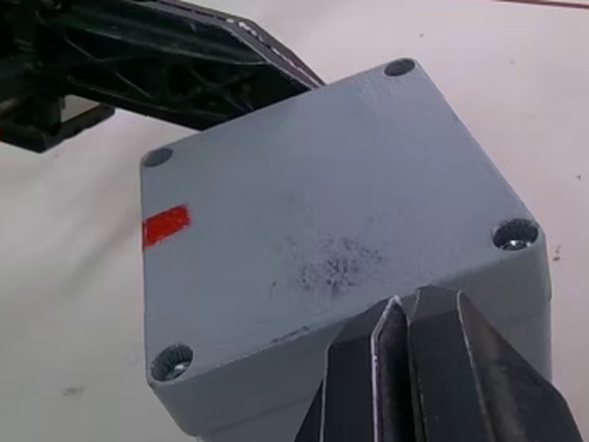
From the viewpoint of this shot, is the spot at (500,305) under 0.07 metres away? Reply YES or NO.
NO
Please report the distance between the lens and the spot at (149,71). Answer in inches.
About 6.3 inches
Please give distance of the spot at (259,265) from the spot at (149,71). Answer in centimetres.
About 6.7 centimetres
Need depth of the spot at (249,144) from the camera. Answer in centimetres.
About 14.9 centimetres
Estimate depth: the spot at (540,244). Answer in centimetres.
About 10.1 centimetres
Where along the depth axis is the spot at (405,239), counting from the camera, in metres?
About 0.110 metres
